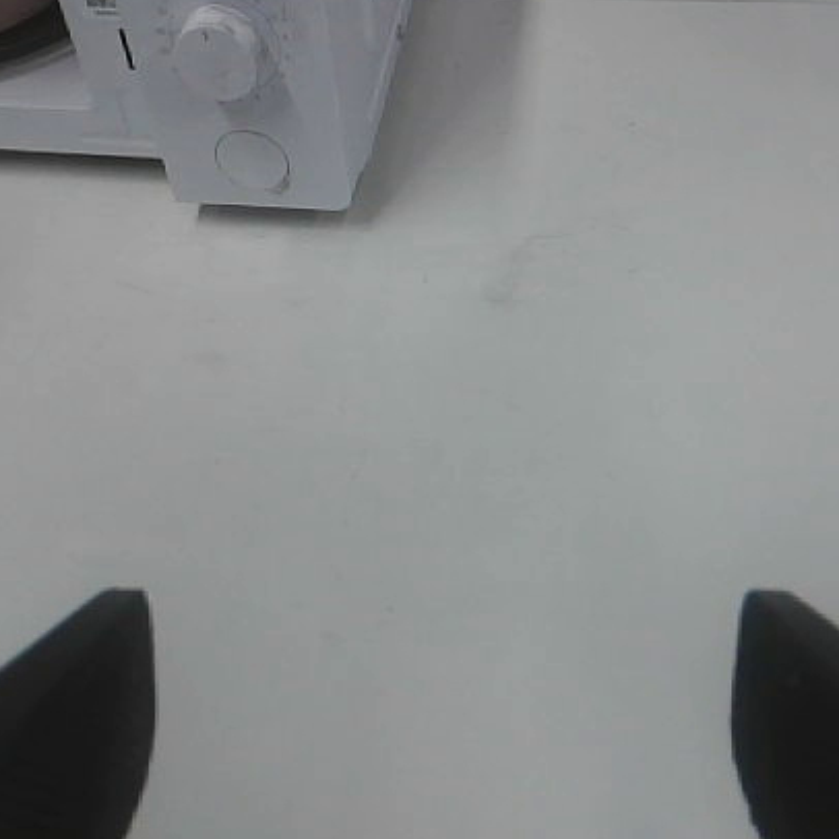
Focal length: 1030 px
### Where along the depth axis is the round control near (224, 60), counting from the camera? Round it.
45 cm

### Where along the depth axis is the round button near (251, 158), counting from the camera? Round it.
51 cm

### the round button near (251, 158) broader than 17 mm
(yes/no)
Yes

